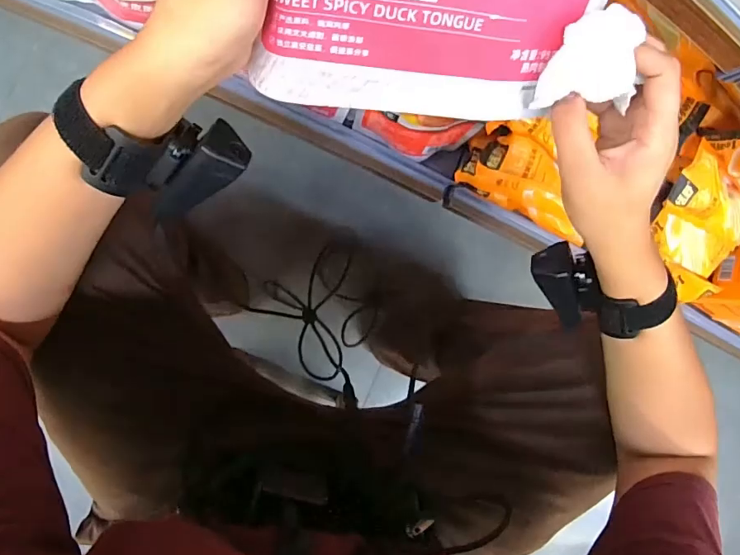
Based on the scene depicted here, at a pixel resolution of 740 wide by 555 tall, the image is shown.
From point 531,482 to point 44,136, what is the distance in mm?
437

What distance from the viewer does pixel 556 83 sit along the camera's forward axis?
0.236 metres

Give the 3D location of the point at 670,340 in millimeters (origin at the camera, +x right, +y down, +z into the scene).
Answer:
(212, 50, 314)

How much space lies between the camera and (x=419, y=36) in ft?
0.708

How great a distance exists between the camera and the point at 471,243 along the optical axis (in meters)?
0.893

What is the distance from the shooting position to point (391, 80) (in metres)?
0.235

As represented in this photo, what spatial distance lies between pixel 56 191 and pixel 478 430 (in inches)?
14.82

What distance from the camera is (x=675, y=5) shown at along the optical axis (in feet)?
0.792

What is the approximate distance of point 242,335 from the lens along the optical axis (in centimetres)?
86.1

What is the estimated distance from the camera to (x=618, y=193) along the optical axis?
0.252 m

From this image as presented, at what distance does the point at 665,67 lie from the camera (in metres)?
0.219

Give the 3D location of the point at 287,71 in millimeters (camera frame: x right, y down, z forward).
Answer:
(-41, -99, 229)

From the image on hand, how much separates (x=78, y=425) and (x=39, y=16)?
2.245ft

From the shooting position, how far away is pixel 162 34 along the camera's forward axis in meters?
0.188

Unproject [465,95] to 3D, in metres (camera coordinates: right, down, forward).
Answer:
(0.049, -0.093, 0.246)
